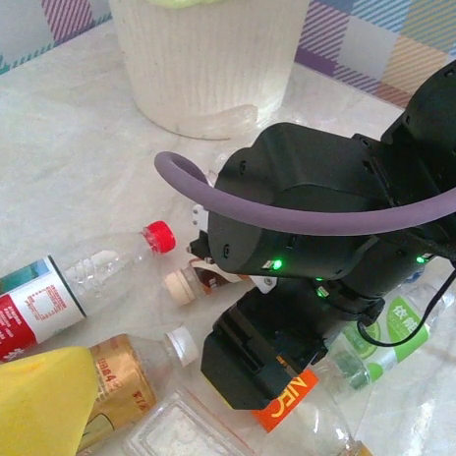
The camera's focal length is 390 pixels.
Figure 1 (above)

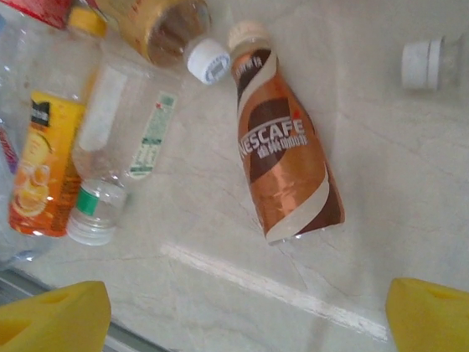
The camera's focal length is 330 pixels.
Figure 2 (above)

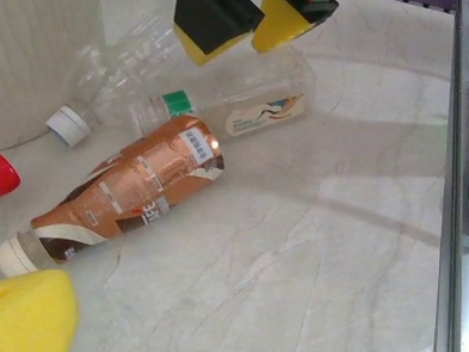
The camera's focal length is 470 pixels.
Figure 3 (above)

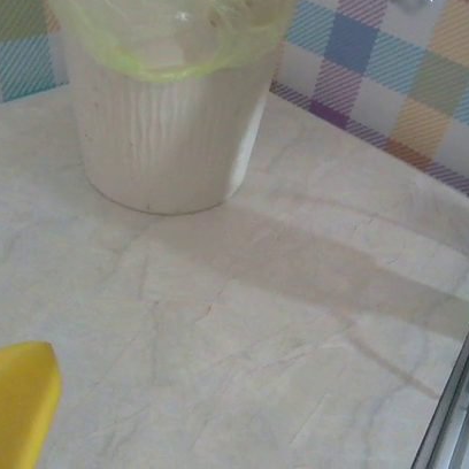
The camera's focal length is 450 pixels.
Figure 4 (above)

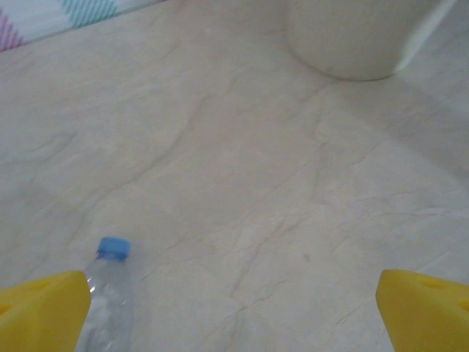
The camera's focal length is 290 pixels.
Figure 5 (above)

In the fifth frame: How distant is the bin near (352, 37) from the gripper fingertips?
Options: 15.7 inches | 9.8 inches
15.7 inches
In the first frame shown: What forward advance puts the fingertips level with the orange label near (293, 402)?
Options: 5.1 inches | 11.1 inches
5.1 inches
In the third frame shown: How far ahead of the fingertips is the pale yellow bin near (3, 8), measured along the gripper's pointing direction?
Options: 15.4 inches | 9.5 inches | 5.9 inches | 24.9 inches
9.5 inches
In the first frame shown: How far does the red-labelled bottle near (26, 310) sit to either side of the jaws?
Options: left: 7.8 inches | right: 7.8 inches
left: 7.8 inches
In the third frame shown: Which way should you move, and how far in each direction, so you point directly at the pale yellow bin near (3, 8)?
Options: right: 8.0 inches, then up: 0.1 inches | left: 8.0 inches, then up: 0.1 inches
left: 8.0 inches, then up: 0.1 inches
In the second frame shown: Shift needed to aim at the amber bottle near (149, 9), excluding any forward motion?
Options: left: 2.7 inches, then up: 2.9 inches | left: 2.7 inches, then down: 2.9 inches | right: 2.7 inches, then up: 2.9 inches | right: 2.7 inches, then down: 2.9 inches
left: 2.7 inches, then up: 2.9 inches
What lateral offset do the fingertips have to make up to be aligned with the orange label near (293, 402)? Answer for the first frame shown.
right: 0.2 inches
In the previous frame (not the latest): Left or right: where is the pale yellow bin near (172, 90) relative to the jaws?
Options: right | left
left
